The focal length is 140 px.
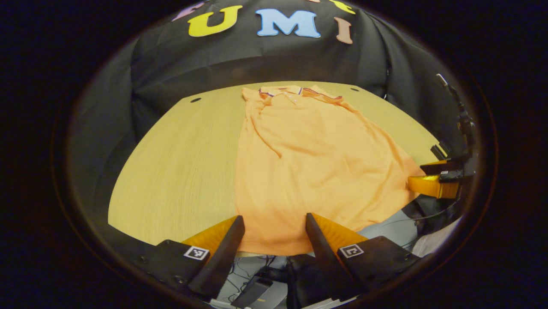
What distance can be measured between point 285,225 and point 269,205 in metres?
0.038

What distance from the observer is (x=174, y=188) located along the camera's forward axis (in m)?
0.189

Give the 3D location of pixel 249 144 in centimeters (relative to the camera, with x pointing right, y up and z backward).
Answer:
(-4.8, 3.0, -26.0)

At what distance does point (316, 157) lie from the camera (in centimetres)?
22.4

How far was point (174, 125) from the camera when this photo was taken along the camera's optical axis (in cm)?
36.6

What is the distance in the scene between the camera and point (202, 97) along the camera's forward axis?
582mm

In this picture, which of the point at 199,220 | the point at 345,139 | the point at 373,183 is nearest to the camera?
the point at 199,220

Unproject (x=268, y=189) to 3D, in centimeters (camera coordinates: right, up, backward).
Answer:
(-0.9, -5.0, -18.7)

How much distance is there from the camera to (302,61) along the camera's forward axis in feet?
1.957

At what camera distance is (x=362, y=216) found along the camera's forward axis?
0.147 m

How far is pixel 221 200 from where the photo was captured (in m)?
0.177

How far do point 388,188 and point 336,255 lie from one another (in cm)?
18.6

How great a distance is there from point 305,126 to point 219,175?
21.2cm

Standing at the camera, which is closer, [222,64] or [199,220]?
[199,220]

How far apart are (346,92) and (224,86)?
2.241ft

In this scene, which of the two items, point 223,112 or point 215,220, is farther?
point 223,112

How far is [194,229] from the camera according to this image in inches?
5.57

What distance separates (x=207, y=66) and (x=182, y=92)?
0.247 meters

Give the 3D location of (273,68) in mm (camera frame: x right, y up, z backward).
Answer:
(-6, 580, -622)

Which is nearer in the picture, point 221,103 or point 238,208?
point 238,208

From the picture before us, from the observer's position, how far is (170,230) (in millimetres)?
132

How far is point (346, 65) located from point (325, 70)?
169mm

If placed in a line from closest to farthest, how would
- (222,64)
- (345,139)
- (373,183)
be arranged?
1. (373,183)
2. (345,139)
3. (222,64)
